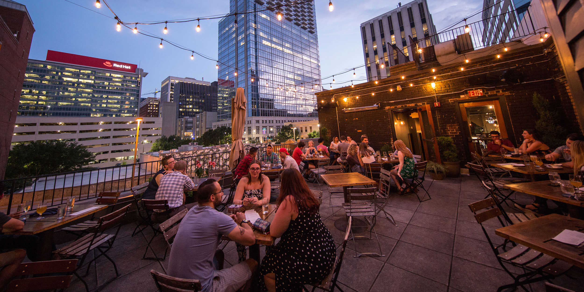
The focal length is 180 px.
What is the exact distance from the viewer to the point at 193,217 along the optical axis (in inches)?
68.2

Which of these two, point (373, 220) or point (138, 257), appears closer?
point (138, 257)

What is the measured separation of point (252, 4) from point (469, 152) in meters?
81.8

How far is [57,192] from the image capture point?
11.0 m

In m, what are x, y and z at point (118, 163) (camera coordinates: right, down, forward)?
(-64.92, 6.68, 66.25)

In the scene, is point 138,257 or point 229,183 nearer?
point 138,257

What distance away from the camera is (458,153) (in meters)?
7.39

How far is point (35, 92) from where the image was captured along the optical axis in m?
67.7

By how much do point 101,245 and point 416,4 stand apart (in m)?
51.7

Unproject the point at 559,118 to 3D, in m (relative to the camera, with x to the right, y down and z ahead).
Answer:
(8.67, -0.90, 5.74)

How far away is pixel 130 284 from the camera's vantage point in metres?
2.42

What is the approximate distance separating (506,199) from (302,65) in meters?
75.4

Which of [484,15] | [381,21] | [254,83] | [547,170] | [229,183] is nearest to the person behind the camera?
[547,170]

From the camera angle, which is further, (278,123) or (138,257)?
(278,123)

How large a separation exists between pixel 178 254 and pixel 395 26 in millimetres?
48670

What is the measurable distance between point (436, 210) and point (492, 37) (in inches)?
1256

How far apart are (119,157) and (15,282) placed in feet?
289

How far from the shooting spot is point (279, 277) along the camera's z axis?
175 centimetres

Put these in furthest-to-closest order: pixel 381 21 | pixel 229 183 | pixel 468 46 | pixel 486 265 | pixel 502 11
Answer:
pixel 381 21, pixel 502 11, pixel 468 46, pixel 229 183, pixel 486 265

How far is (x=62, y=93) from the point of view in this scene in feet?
237

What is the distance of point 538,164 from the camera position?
3.84 metres

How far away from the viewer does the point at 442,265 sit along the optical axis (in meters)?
2.44

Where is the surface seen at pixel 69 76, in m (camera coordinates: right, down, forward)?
(-92.38, -28.72, 73.75)
